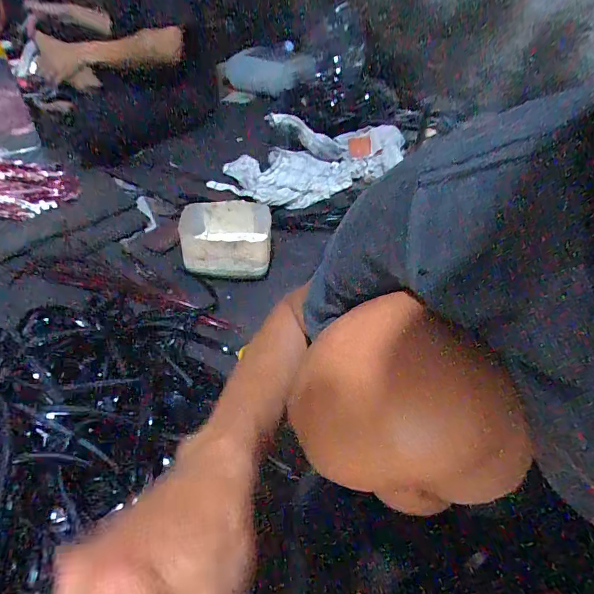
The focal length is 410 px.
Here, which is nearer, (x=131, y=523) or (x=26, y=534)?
(x=131, y=523)

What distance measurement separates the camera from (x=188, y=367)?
0.645m

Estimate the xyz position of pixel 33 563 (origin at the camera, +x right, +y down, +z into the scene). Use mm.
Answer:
(-306, 310, 471)

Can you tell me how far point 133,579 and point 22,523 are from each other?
44.3cm

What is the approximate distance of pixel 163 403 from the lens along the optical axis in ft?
1.950

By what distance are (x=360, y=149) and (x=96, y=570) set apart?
101.6cm

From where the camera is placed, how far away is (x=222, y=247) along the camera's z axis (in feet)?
2.490

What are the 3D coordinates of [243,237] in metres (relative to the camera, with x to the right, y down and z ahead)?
(-0.120, -0.133, 0.900)

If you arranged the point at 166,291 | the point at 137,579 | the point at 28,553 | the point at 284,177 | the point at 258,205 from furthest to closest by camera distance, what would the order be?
the point at 284,177 > the point at 258,205 > the point at 166,291 > the point at 28,553 > the point at 137,579

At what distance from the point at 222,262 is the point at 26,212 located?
0.497 meters

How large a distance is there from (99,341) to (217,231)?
38.0 cm

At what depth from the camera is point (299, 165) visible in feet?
3.364

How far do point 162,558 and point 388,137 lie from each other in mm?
1029

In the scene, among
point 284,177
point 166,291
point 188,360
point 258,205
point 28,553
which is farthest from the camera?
point 284,177

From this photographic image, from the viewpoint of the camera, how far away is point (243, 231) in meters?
0.890

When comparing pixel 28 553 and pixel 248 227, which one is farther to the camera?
pixel 248 227

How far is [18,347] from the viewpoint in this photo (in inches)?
20.30

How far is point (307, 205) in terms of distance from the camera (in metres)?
0.960

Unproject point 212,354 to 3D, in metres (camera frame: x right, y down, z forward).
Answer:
(-0.141, 0.097, 0.677)

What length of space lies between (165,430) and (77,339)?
0.176 metres

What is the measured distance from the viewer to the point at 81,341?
56.2cm

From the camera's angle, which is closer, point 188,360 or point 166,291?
point 188,360

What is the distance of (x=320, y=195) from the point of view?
977 millimetres
